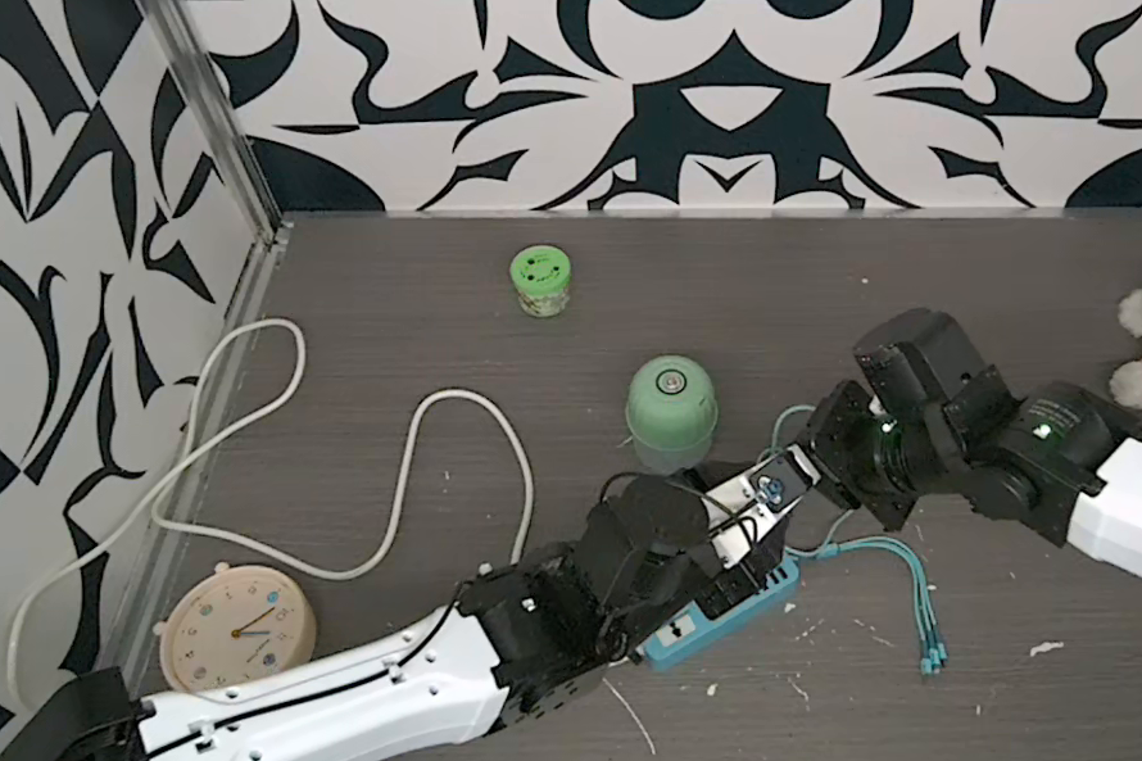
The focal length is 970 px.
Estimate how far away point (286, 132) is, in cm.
114.2
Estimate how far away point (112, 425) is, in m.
0.960
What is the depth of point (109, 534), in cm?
92.4
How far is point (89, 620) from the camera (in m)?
0.919
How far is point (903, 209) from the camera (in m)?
1.263
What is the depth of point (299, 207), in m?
1.245
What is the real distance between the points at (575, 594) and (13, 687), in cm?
54.2
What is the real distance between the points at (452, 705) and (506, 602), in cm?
7.2
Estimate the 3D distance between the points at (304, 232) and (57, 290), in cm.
37.6
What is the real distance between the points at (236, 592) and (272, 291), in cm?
42.6
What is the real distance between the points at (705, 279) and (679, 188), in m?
0.140
